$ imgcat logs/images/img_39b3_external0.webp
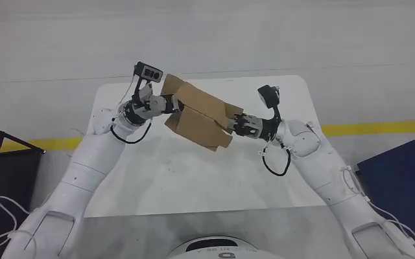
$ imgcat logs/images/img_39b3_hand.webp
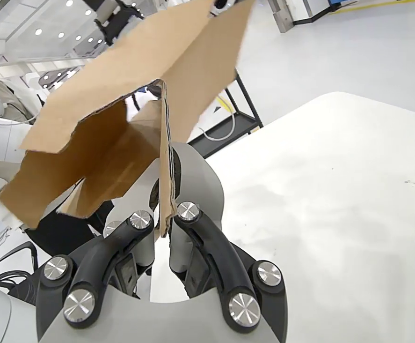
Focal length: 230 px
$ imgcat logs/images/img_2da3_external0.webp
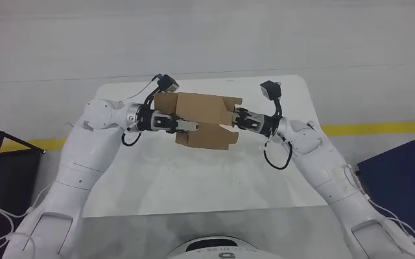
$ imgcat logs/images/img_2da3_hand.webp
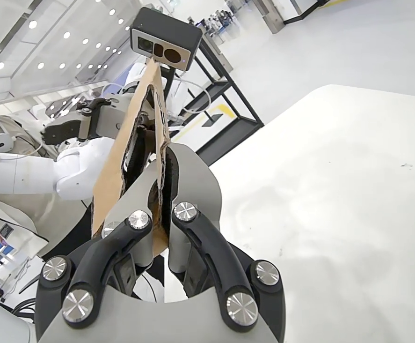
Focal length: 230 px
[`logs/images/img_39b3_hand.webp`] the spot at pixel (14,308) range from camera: 1.0 ft
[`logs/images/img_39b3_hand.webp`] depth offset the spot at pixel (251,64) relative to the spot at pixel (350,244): 10.7 ft
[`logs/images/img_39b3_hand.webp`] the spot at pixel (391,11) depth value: 8.0 ft
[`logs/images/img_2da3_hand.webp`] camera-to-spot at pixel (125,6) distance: 15.9 ft
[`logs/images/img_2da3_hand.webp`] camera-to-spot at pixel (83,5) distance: 14.7 ft
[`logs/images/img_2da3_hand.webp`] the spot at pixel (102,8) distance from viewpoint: 15.3 ft
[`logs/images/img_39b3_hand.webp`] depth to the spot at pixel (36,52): 14.9 ft
